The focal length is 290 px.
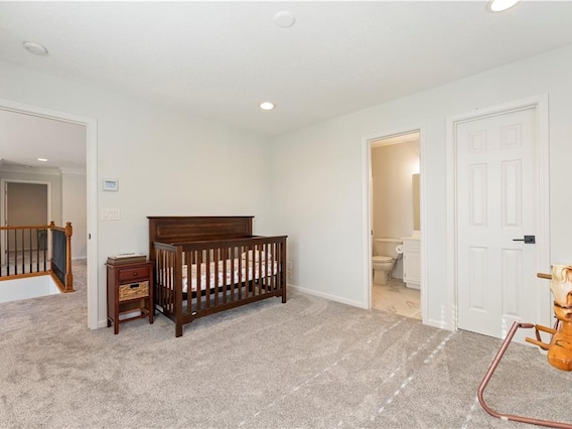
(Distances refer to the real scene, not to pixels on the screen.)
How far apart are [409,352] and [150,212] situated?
2.89 meters

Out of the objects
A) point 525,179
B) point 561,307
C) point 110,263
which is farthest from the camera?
point 110,263

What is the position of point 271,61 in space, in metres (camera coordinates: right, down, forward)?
(-0.12, -1.24, 2.35)

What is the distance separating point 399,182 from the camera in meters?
4.86

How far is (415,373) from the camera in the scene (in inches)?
77.4

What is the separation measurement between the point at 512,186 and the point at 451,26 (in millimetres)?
1405

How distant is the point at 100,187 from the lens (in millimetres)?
2872

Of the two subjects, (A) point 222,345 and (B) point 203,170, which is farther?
(B) point 203,170

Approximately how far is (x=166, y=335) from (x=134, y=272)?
2.27 feet

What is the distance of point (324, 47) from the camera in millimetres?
2146

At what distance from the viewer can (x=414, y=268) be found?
4181mm

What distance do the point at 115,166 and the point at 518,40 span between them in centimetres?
362

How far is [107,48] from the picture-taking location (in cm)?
217

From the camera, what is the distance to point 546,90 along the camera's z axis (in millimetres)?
2215

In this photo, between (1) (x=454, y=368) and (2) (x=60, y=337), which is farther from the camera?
(2) (x=60, y=337)

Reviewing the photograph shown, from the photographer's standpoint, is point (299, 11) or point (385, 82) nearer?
point (299, 11)

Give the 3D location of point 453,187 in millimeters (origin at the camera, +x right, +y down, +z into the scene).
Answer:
(1577, -251, 2692)

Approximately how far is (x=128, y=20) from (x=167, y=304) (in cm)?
236

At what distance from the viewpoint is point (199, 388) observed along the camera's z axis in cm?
183

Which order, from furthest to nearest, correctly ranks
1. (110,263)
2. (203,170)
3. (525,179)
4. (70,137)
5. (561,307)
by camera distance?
(70,137), (203,170), (110,263), (525,179), (561,307)

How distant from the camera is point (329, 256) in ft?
12.4

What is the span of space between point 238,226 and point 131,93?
1.99m

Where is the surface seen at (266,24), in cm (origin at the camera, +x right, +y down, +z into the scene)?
(-13, -124, 189)
